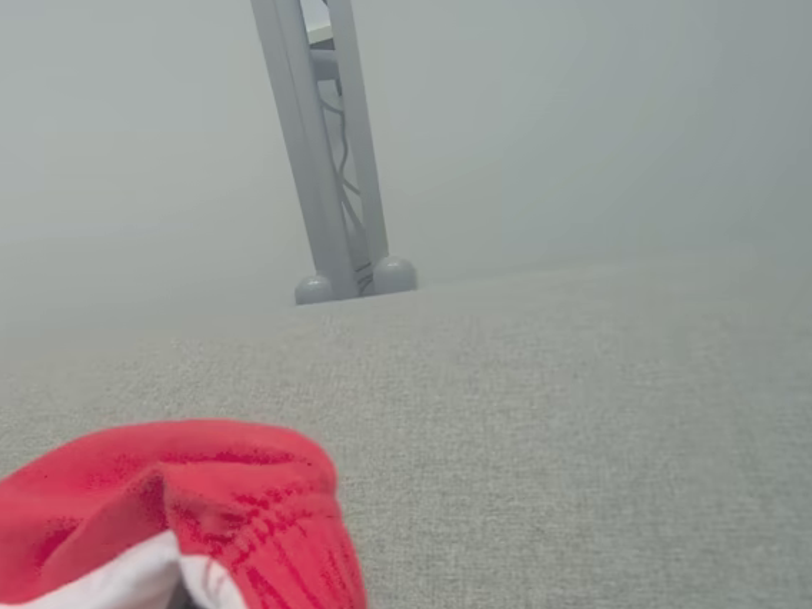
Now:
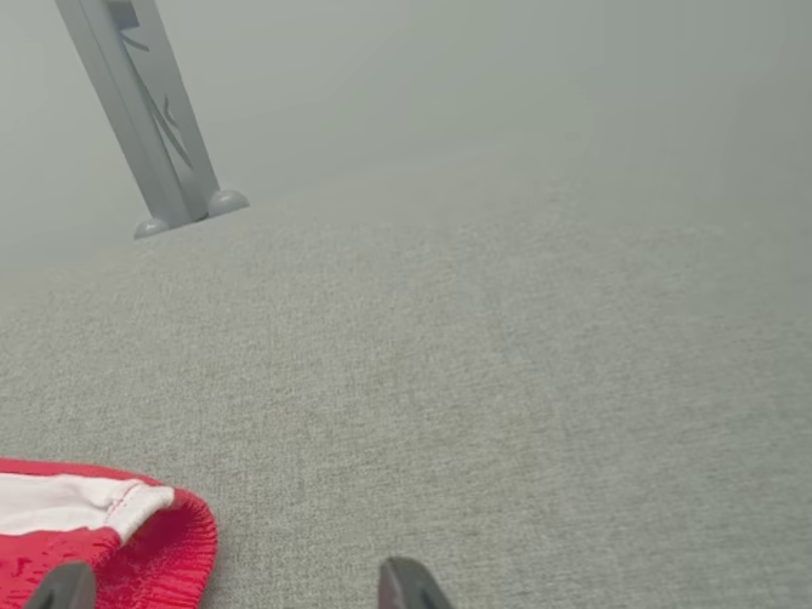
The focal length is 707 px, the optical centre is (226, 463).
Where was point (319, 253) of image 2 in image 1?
[538, 352]
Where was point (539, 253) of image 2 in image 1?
[801, 392]
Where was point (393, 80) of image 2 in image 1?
[590, 169]
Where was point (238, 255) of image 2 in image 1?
[444, 339]
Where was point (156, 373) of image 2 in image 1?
[360, 454]
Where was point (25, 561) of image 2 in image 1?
out of view
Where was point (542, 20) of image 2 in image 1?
[762, 127]
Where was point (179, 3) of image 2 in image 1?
[383, 73]
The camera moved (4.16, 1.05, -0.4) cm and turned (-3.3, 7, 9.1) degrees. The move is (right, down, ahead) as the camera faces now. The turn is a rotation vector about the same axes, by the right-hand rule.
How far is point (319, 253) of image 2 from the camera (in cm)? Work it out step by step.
Same point in image 1: (538, 352)
Lens distortion: small
Without the rotation = (538, 352) rotated by (3.3, -7, -9.1) degrees = (419, 276)
Parallax in x = 419 - 319 = 100 px
Pixels from centre = 419 - 226 = 193 px
Depth = (focal length × move right - pixels from centre × move ahead) / parallax = (707 × 4.16 - 193 × (-0.4)) / 100 = (2941.12 - (-77.2)) / 100 = 3018.32 / 100 = 30.2 cm
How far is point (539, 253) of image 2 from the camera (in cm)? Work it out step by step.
Same point in image 1: (801, 392)
Lens distortion: too large to triangulate
Depth by eye ≈ 25.2 cm
